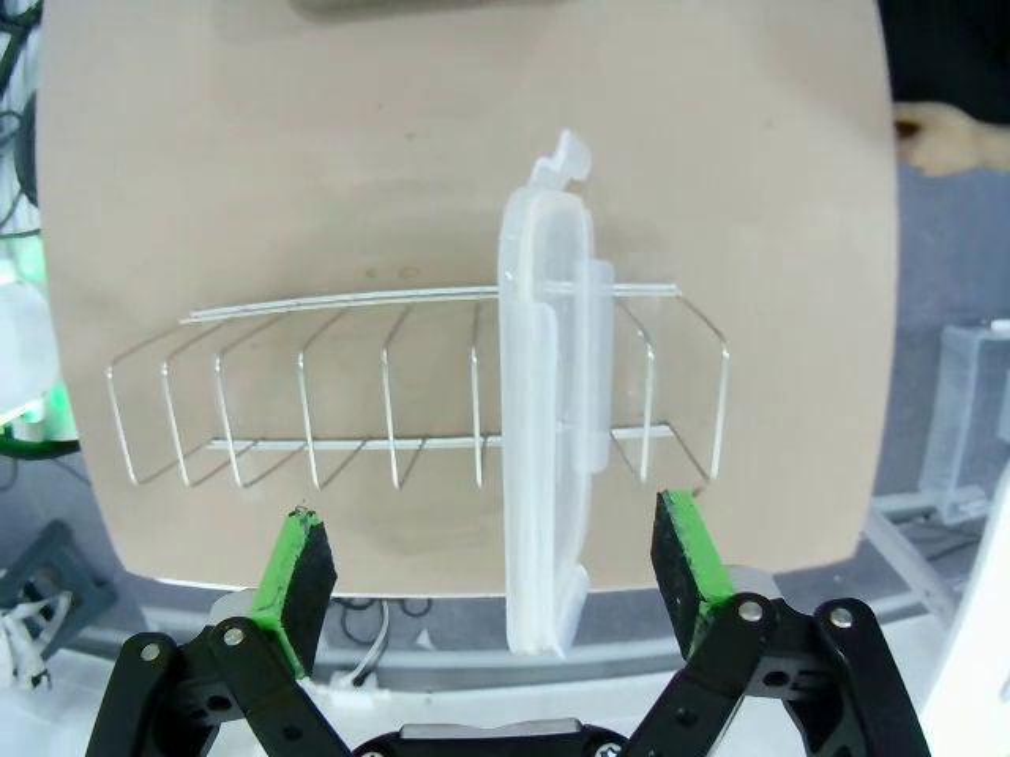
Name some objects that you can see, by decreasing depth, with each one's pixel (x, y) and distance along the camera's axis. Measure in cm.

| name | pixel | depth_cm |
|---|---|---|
| clear plastic container | [968, 447] | 120.6 |
| metal wire rack | [250, 462] | 36.0 |

